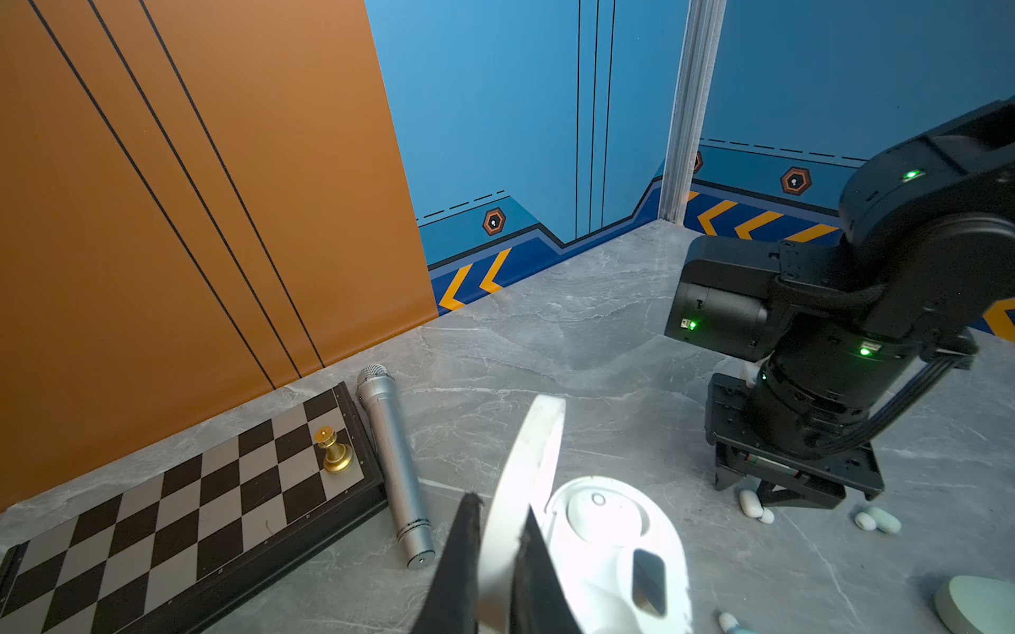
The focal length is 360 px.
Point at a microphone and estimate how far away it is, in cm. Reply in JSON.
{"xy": [375, 384], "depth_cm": 43.7}
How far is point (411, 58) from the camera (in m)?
0.453
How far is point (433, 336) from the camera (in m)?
0.572
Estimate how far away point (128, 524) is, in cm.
33.8
